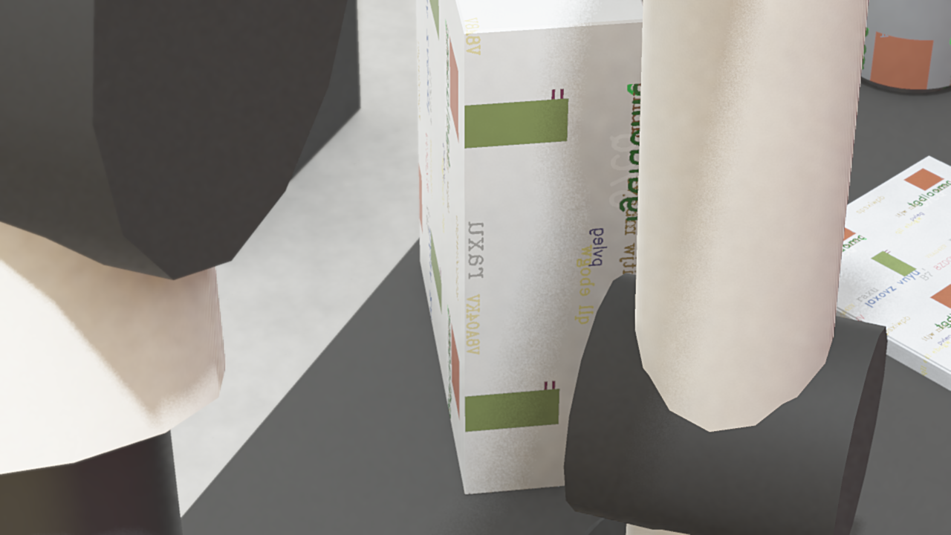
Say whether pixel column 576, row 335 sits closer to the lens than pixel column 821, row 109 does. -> nope
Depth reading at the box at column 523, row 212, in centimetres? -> Its depth is about 80.3 centimetres.
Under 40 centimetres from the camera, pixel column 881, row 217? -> nope
